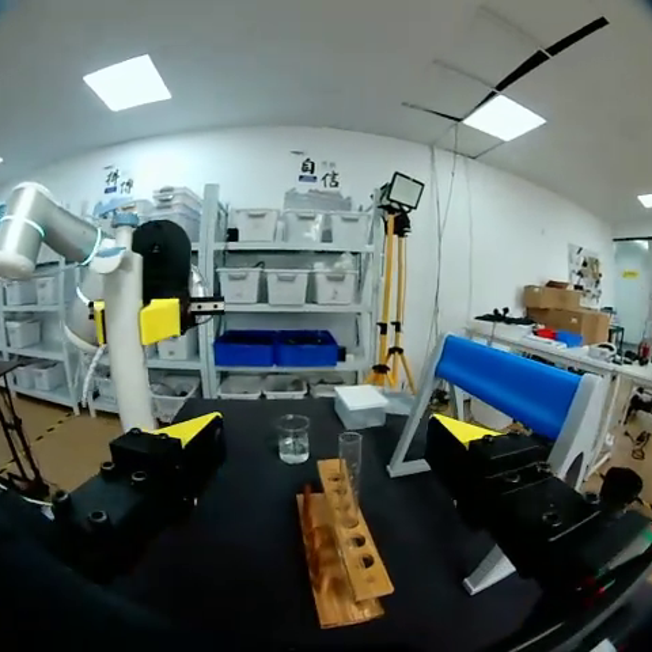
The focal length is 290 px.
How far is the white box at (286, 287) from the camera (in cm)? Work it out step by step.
True span ≈ 24.5 cm
Opposite edges: (268, 287), (306, 287)
Span in the image = 306 − 268 = 38 px
Depth = focal length × true span ÷ span in the image = 290 × 24.5 ÷ 38 = 187.0 cm
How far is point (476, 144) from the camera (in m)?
2.292
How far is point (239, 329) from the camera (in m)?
2.390
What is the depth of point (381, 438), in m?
0.606
